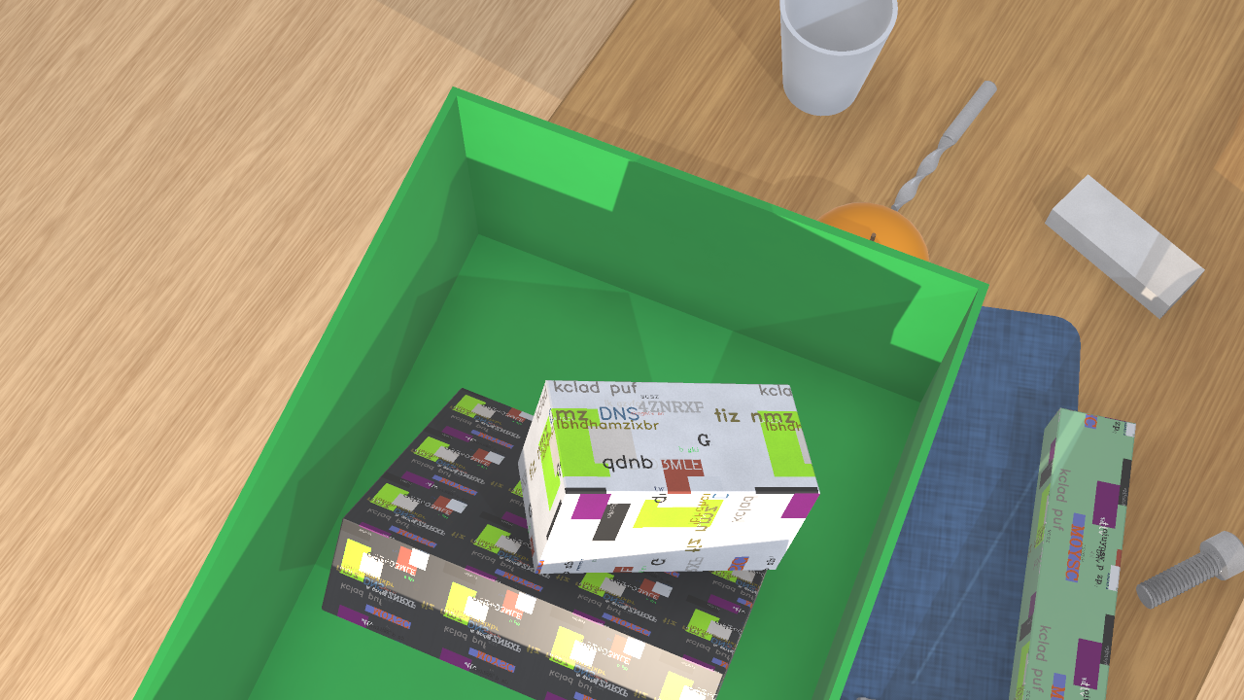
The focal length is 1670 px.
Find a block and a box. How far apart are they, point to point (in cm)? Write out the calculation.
Block: at (1123, 246), depth ≈ 102.4 cm
Box: at (487, 597), depth ≈ 80.8 cm
Offset across the image ≈ 41.6 cm
Depth offset = 102.4 - 80.8 = 21.6 cm
Total distance = √(offset across the image² + depth offset²) = √(41.6² + 21.6²) = 46.9 cm
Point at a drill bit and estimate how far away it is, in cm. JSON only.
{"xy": [947, 141], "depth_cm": 106.4}
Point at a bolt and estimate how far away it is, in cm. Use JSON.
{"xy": [1195, 570], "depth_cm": 94.9}
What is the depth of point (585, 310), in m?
1.022
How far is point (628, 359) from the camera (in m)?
1.010
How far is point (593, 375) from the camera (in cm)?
100.6
